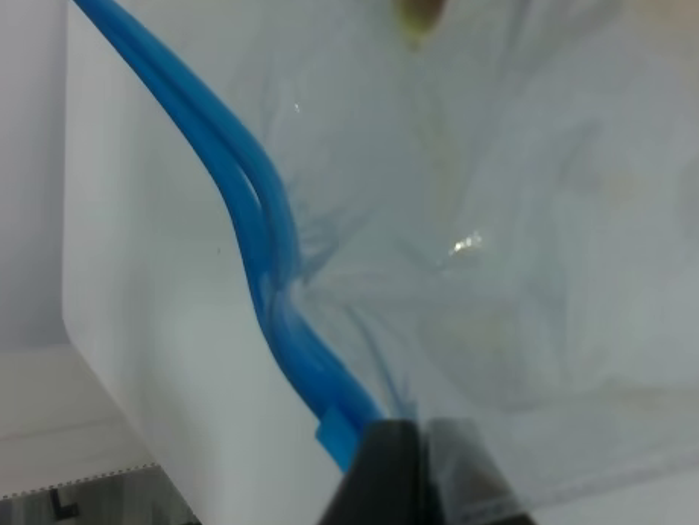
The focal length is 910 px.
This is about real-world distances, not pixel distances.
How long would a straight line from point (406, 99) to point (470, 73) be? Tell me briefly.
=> They're about 4 centimeters apart.
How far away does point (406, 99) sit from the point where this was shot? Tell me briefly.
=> 36 centimeters.
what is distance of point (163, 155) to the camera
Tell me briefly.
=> Point (163, 155) sits about 60 centimeters away.
